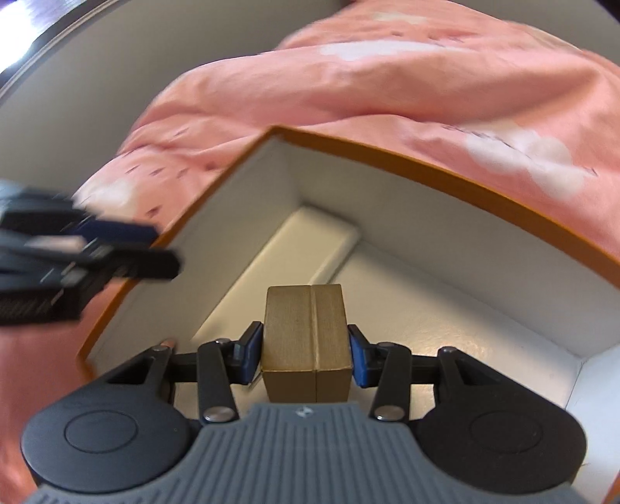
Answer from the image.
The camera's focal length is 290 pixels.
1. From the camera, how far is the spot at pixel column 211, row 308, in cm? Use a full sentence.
The range from the camera to the spot at pixel column 211, row 308 is 22.8 cm.
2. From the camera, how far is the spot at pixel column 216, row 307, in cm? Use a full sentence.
The range from the camera to the spot at pixel column 216, row 307 is 23.4 cm.
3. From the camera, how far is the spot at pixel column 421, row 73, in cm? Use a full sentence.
The range from the camera to the spot at pixel column 421, row 73 is 24.5 cm.
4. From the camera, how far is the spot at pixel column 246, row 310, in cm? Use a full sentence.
The range from the camera to the spot at pixel column 246, row 310 is 22.6 cm.
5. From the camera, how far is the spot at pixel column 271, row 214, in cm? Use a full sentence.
The range from the camera to the spot at pixel column 271, row 214 is 23.6 cm.
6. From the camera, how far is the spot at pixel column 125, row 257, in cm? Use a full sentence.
The range from the camera to the spot at pixel column 125, row 257 is 11.6 cm.
